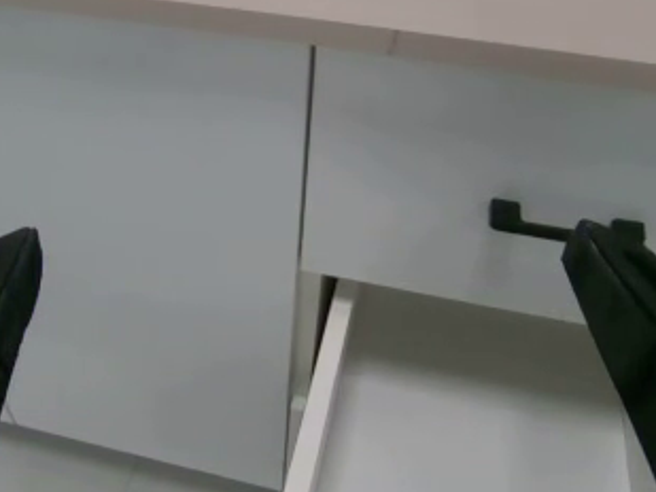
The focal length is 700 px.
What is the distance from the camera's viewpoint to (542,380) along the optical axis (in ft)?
2.380

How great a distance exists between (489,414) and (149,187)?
1.319 feet

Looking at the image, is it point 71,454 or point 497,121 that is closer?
point 497,121

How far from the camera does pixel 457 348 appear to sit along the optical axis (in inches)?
29.25

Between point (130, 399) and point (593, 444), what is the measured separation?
0.496 m

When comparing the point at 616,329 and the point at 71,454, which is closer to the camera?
the point at 616,329

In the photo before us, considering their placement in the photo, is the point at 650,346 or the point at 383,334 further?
the point at 383,334

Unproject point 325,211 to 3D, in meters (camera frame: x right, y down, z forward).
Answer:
(-0.002, -0.026, 0.520)

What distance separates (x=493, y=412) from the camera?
697 mm

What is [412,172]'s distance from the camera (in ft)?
1.578

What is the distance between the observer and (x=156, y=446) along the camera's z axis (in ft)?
2.793

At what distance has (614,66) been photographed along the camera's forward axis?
402mm

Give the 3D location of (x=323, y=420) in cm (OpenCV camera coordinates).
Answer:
(-0.3, 13.1, 50.8)

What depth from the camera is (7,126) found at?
0.517 m

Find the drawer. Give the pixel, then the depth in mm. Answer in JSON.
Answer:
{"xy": [474, 452], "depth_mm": 666}

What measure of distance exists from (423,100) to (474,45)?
1.88 inches

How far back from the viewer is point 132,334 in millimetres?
682

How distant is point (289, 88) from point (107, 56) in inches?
4.96
